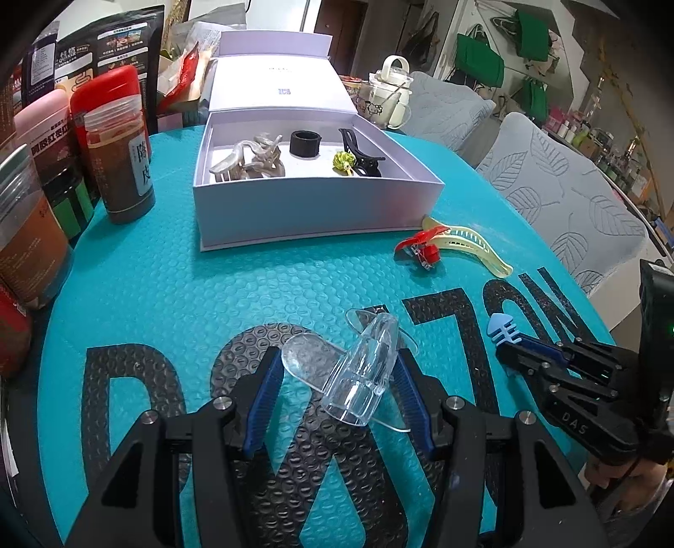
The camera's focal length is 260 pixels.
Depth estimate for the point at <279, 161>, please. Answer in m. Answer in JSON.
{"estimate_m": 0.262}
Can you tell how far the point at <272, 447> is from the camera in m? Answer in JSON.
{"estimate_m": 0.113}
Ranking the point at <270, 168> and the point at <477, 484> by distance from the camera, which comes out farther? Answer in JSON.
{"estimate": "point at <270, 168>"}
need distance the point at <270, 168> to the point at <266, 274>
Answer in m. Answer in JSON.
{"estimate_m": 0.135}
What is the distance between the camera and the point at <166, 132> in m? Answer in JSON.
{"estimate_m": 0.308}
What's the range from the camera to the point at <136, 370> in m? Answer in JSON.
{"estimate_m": 0.117}
